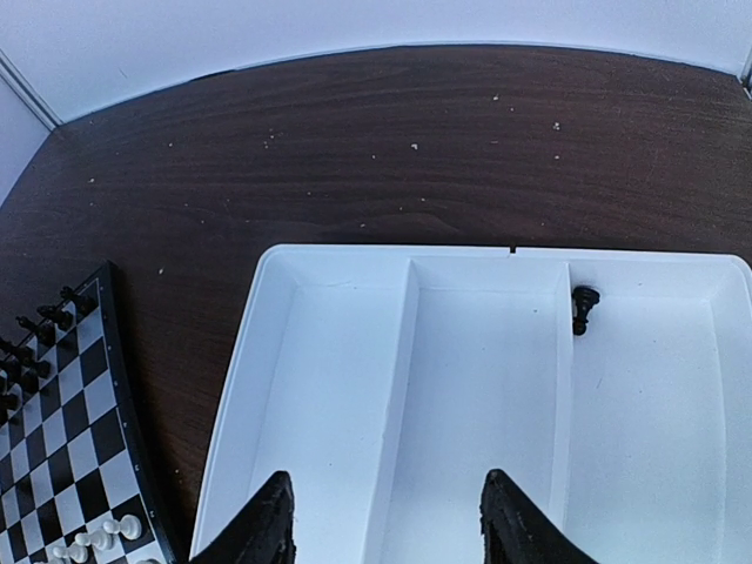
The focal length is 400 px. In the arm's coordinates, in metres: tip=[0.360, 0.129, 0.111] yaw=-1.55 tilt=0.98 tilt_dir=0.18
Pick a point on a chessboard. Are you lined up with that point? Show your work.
Chessboard: at (74, 464)
Spot straight below the gripper: (434, 493)
Error right in the picture ≈ -0.248 m
Error up in the picture ≈ -0.006 m, ignoring height (the point only appears above the landing spot because of the viewpoint)
Picture right, in the arm's axes = (cos(yaw), sin(yaw)) = (cos(-1.55), sin(-1.55)) = (0.021, -1.000)
Picture up, in the arm's axes = (-sin(yaw), cos(yaw)) = (1.000, 0.021)
Move = error right · picture right + error up · picture up = -0.248 · (0.021, -1.000) + (-0.006) · (1.000, 0.021) = (-0.011, 0.248) m
Target = tip + move = (0.360, 0.129) + (-0.011, 0.248) = (0.349, 0.377) m
Length of the move = √((-0.011)² + 0.248²) = 0.248 m
Lined up (within 0.02 m)? 0.248 ≥ 0.02, so no
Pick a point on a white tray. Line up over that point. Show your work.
White tray: at (397, 373)
Spot straight below the gripper: (434, 493)
Error right in the picture ≈ -0.012 m
Error up in the picture ≈ 0.058 m
Picture right, in the arm's axes = (cos(yaw), sin(yaw)) = (cos(-1.55), sin(-1.55)) = (0.021, -1.000)
Picture up, in the arm's axes = (-sin(yaw), cos(yaw)) = (1.000, 0.021)
Move = error right · picture right + error up · picture up = -0.012 · (0.021, -1.000) + 0.058 · (1.000, 0.021) = (0.058, 0.013) m
Target = tip + move = (0.360, 0.129) + (0.058, 0.013) = (0.418, 0.142) m
Length of the move = √(0.058² + 0.013²) = 0.059 m
Lined up already (within 0.02 m)? 0.059 ≥ 0.02, so no
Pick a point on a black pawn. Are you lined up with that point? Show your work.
Black pawn: at (585, 296)
Spot straight below the gripper: (434, 493)
Error right in the picture ≈ 0.088 m
Error up in the picture ≈ 0.089 m
Picture right, in the arm's axes = (cos(yaw), sin(yaw)) = (cos(-1.55), sin(-1.55)) = (0.021, -1.000)
Picture up, in the arm's axes = (-sin(yaw), cos(yaw)) = (1.000, 0.021)
Move = error right · picture right + error up · picture up = 0.088 · (0.021, -1.000) + 0.089 · (1.000, 0.021) = (0.091, -0.086) m
Target = tip + move = (0.360, 0.129) + (0.091, -0.086) = (0.451, 0.043) m
Length of the move = √(0.091² + (-0.086)²) = 0.125 m
Lined up (within 0.02 m)? 0.125 ≥ 0.02, so no
